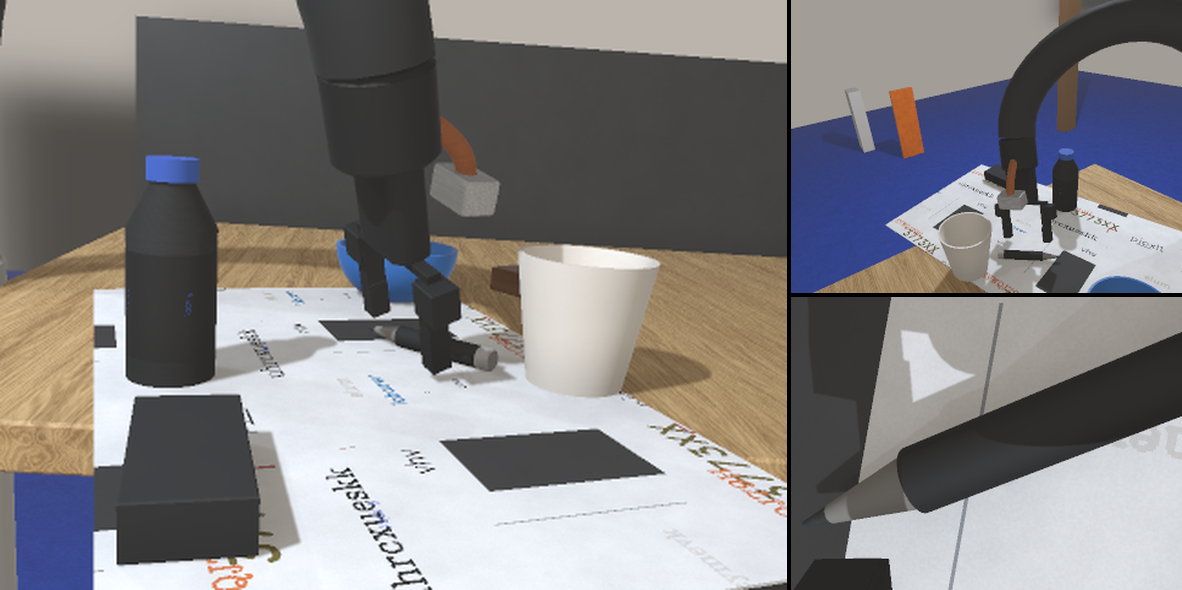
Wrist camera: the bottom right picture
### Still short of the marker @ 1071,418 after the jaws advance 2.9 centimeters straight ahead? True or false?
False.

